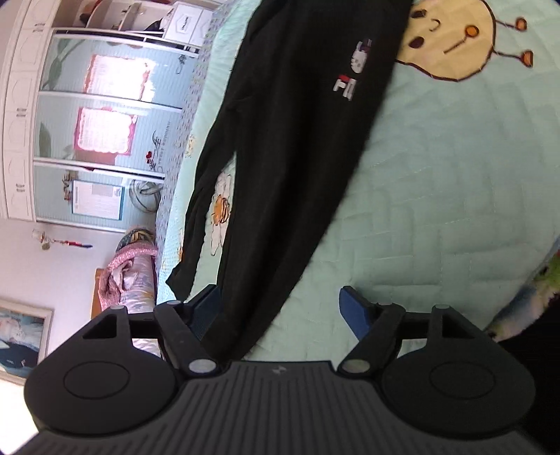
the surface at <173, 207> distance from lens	1004 mm
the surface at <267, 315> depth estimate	246 mm
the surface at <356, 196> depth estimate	170 mm
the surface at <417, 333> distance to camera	77 mm
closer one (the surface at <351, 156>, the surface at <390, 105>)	the surface at <390, 105>
